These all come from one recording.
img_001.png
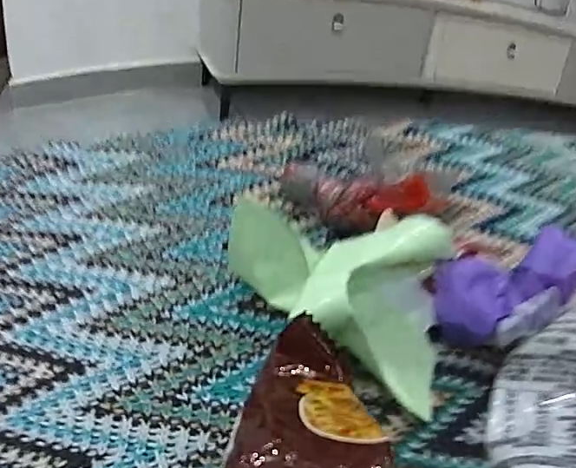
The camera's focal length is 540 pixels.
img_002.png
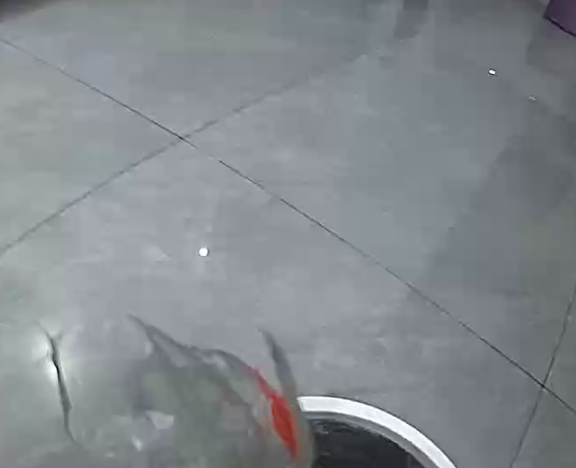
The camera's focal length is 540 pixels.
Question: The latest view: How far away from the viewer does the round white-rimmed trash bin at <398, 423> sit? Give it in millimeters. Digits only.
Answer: 387

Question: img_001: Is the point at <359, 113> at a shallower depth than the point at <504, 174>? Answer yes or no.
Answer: No.

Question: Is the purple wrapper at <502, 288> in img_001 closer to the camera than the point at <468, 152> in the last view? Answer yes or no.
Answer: Yes.

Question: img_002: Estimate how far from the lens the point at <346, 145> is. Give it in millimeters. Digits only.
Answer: 1149

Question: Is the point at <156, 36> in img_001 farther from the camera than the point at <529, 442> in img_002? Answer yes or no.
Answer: Yes.

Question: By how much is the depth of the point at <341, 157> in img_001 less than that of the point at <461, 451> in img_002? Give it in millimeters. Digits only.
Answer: 366

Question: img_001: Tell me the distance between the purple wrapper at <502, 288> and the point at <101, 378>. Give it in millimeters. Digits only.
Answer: 154

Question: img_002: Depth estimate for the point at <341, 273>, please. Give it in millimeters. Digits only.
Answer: 871

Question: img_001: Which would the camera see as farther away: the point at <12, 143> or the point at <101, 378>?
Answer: point at <12, 143>

